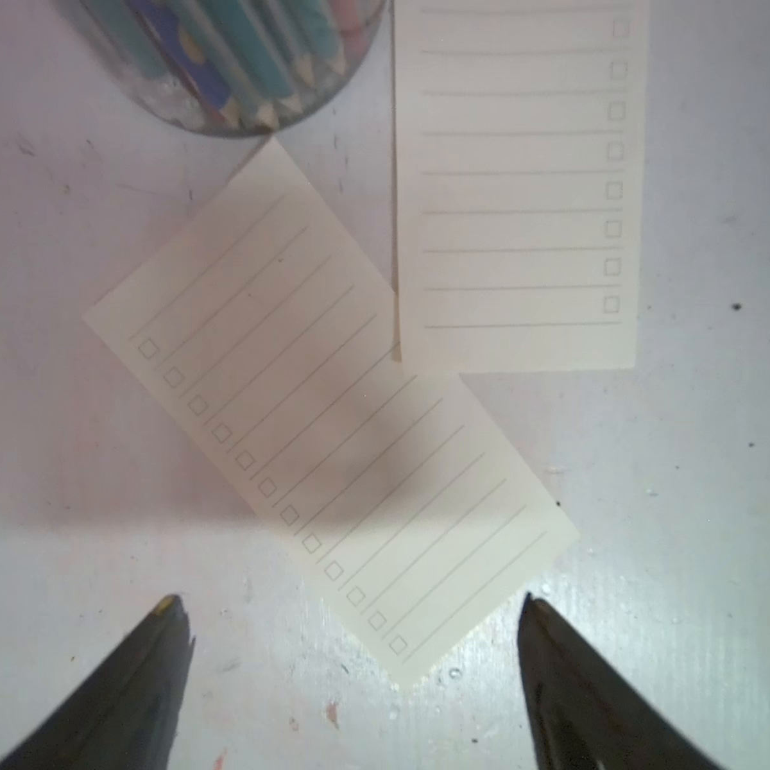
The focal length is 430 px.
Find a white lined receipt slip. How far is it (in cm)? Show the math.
Position in the image: (412, 514)
Edges: (182, 231), (497, 603)
Size in pixels = sqrt((497 - 182)**2 + (603 - 231)**2) = 487 px
Physical size ~ 13.9 cm
Depth = focal length * physical size / size in pixels = 430 * 13.9 / 487 = 12.3 cm
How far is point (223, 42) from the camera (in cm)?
8.2
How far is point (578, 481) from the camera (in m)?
0.130
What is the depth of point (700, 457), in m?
0.130
